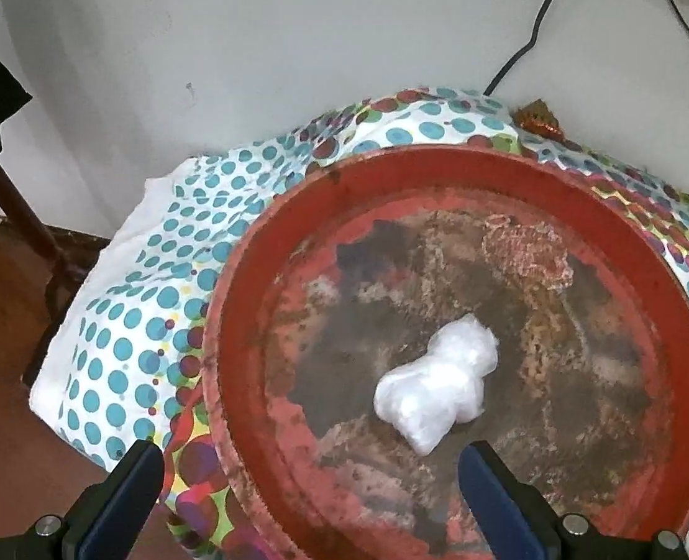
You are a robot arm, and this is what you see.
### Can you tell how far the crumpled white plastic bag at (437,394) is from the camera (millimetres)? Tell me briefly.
Depth: 162 millimetres.

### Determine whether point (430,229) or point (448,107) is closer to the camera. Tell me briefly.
Point (430,229), by the look of it.

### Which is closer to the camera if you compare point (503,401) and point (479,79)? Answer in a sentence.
The closer one is point (503,401).

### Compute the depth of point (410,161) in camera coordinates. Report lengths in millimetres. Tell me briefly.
292 millimetres, roughly.

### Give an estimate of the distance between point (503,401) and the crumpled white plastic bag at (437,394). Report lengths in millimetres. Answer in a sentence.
My estimate is 62 millimetres.

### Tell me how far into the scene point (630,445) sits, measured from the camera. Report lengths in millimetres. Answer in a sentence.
It's roughly 172 millimetres from the lens.

